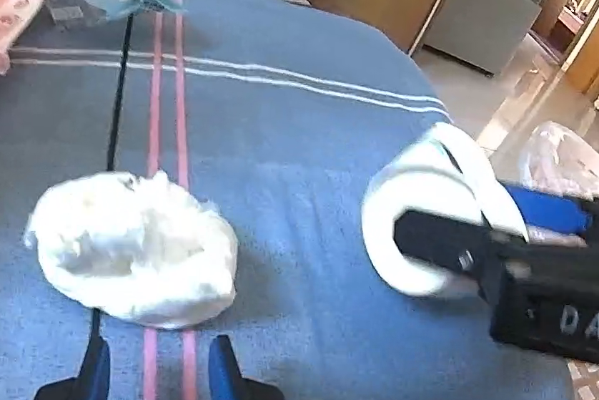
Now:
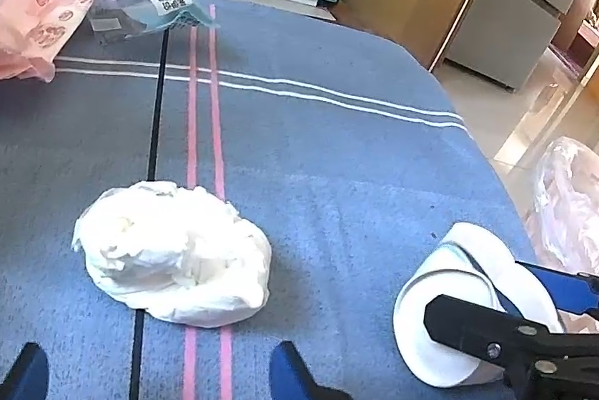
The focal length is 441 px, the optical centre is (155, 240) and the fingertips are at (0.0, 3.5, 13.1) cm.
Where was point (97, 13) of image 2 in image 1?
[58, 1]
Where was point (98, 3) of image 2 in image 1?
out of view
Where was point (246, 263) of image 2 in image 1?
[212, 254]
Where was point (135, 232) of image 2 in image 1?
[91, 213]
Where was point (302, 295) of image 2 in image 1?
[272, 294]
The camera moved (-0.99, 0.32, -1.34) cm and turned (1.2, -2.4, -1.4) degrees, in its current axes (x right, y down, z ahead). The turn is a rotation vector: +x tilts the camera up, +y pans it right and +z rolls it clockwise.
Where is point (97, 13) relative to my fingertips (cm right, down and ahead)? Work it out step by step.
In image 1: (58, 1)
Lens distortion: too large to triangulate
Depth by eye ≈ 25.2 cm
Right of the camera ≈ -3.7 cm
Down from the camera ≈ -14.5 cm
Offset = (right, down, depth) - fingertips = (-3.7, -14.5, 25.2) - (0.0, 3.5, 13.1) = (-3.7, -18.0, 12.1) cm
Is that point where the fingertips would close? no
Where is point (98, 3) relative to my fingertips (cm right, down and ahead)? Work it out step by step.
In image 1: out of view, so can't triangulate
Depth by eye ≈ 25.2 cm
Right of the camera ≈ -3.7 cm
Down from the camera ≈ -15.2 cm
Offset = (right, down, depth) - fingertips = (-3.7, -15.2, 25.2) - (0.0, 3.5, 13.1) = (-3.7, -18.7, 12.1) cm
Is that point where the fingertips would close? no
